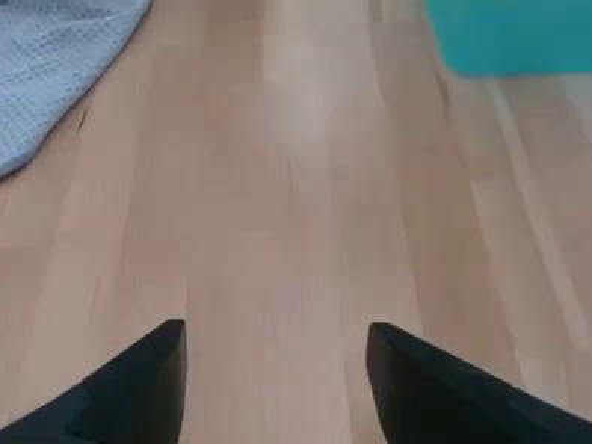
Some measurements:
Seen from the wrist camera, the grey towel @ (11,82) is offset from the fingertips by 19.4 cm left.
Seen from the wrist camera, the basket @ (562,33) is offset from the fingertips by 23.7 cm right.
For the fingertips to be even with the grey towel @ (11,82), the arm must advance 34.9 cm.
The along-axis distance from the fingertips to the basket @ (562,33) works out to 30.1 cm.
